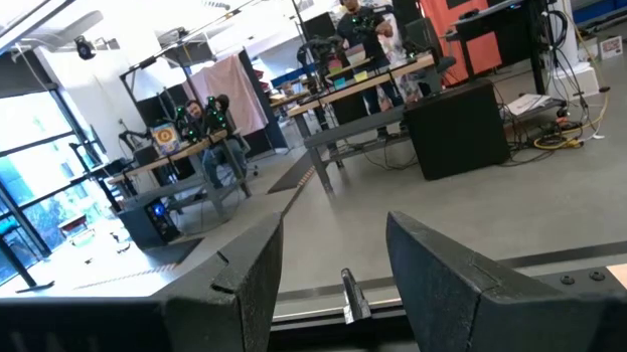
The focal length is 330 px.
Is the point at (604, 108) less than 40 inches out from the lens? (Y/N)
N.
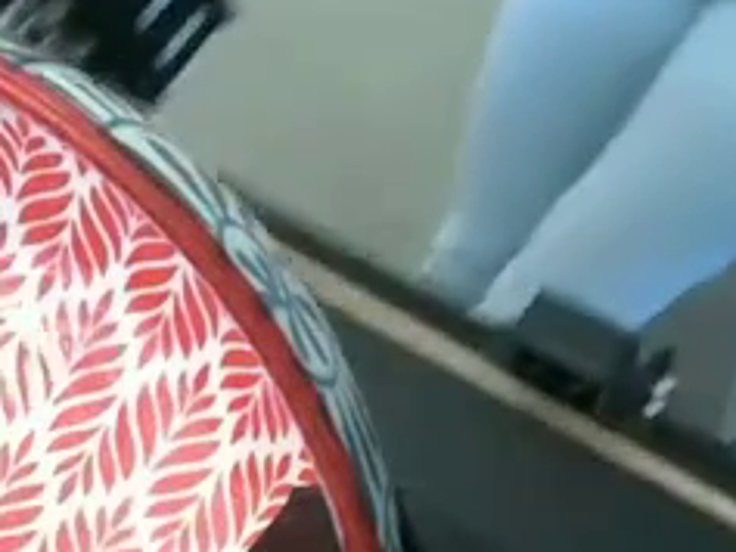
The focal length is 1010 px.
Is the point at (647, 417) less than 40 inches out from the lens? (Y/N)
Y.
